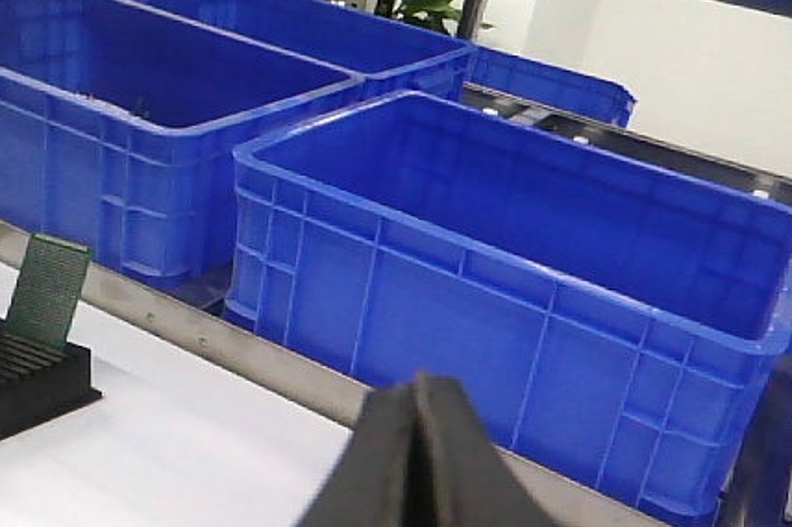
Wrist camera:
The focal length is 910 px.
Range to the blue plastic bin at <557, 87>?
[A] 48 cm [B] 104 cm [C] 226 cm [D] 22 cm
[C]
